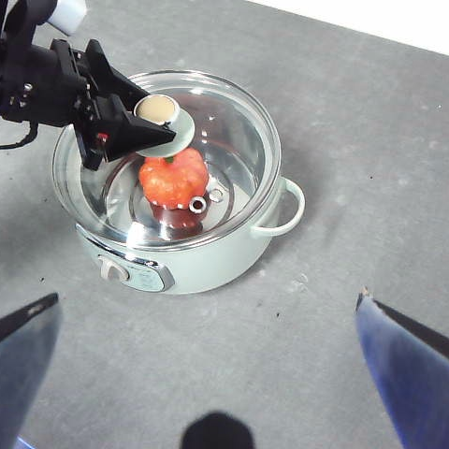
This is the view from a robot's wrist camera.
Input: If a printed copy of the photo were rotated by 180 degrees twice, where would the pot seen at (148, 248) be, right or left?
Output: left
Input: Is the horizontal gap from the pot seen at (148, 248) to the left edge bigger than half the image width?
Output: no
